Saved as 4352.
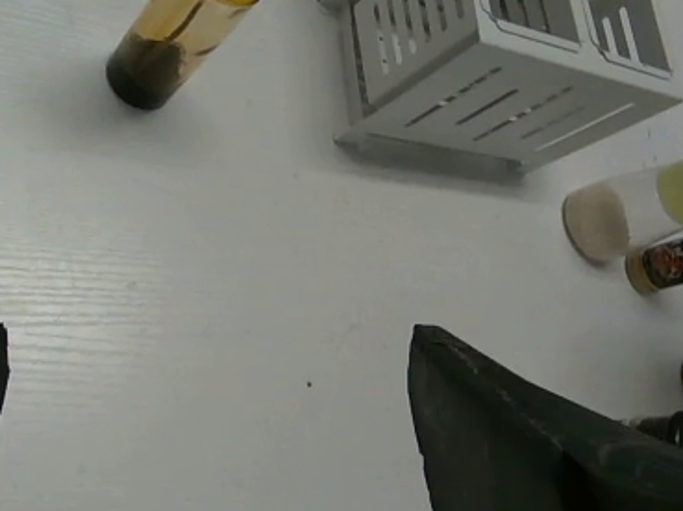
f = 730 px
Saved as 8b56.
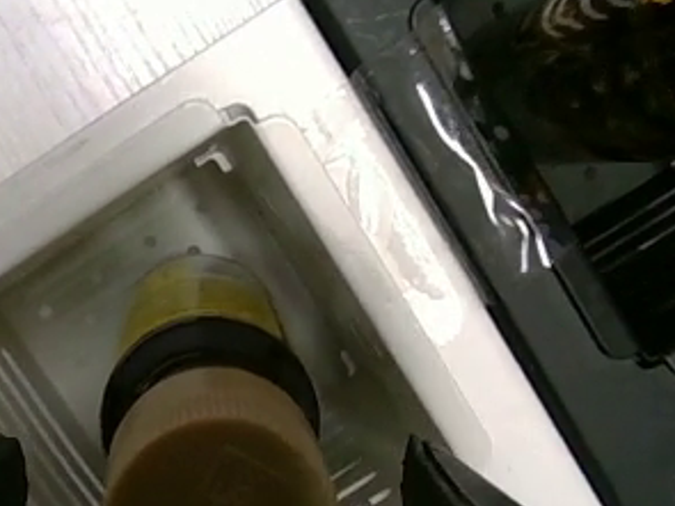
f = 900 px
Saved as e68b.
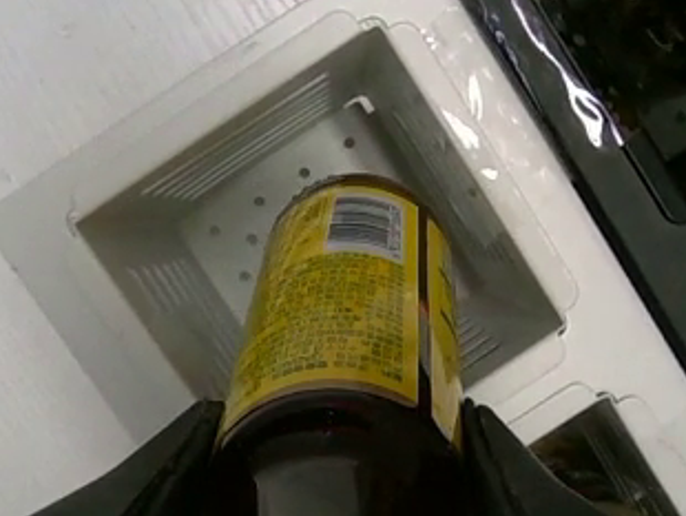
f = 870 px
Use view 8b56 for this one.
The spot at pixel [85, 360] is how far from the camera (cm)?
24.2 cm
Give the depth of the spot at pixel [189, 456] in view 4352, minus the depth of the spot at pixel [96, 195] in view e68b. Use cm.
18.8 cm
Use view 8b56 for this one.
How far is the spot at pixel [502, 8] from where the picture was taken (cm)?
25.6 cm
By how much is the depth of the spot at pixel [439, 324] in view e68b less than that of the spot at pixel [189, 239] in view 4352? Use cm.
24.9 cm
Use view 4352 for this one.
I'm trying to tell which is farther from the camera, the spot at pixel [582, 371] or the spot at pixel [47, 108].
The spot at pixel [582, 371]
